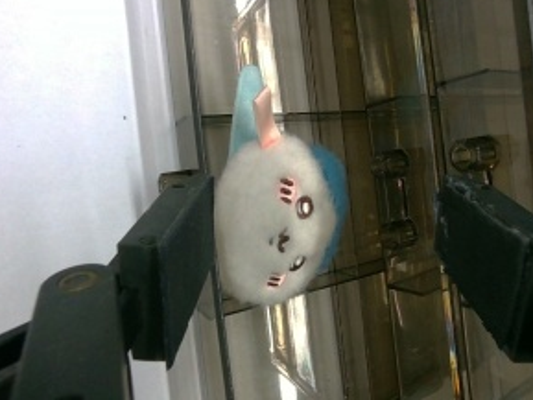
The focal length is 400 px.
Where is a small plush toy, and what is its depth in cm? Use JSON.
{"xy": [281, 194], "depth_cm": 13.2}
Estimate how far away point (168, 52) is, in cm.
15.4
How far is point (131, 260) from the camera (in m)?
0.07
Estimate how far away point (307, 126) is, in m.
0.18
